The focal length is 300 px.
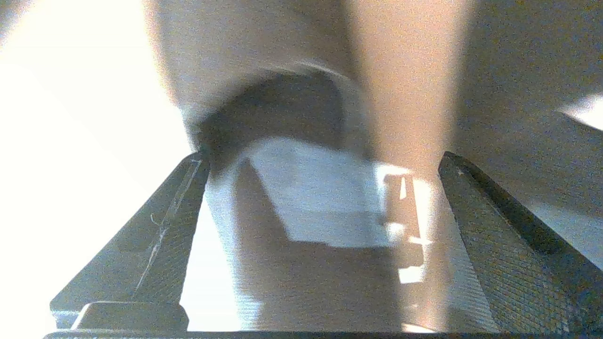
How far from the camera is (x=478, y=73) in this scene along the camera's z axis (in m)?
0.14

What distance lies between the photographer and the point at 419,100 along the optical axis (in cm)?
15.1

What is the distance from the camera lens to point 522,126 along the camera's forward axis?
0.14 metres

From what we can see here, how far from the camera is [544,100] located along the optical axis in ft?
0.46

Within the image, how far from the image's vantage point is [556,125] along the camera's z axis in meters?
0.14

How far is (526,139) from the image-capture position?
0.14 m

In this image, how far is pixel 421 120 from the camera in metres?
0.15

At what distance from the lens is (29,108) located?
16.3cm

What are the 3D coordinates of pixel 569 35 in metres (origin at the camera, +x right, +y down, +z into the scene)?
(0.120, -0.061, 0.135)

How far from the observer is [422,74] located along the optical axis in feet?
0.50
